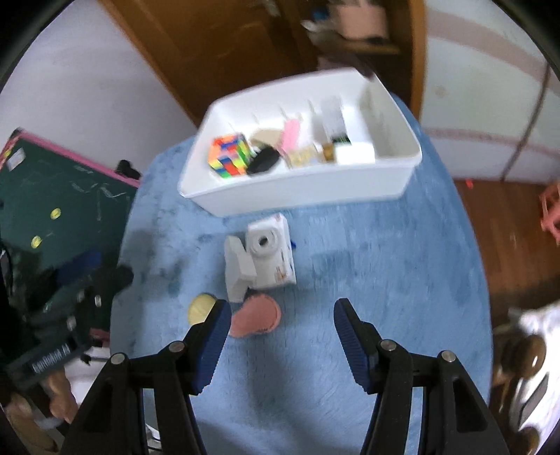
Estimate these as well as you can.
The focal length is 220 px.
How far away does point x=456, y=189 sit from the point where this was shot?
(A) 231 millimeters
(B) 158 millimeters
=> (A) 231 millimeters
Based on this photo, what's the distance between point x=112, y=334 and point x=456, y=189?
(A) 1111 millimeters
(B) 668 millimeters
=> (B) 668 millimeters
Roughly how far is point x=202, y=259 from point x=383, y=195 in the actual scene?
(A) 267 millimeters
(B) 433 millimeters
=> (A) 267 millimeters
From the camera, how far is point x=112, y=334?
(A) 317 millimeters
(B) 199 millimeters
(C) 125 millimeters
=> (A) 317 millimeters
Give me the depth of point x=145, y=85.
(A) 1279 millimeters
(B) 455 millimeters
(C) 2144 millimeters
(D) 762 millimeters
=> (D) 762 millimeters
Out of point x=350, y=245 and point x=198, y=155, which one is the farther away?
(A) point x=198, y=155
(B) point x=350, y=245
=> (A) point x=198, y=155
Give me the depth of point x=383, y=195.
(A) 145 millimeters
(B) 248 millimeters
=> (B) 248 millimeters
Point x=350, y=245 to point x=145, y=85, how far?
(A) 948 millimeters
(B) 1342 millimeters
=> (B) 1342 millimeters
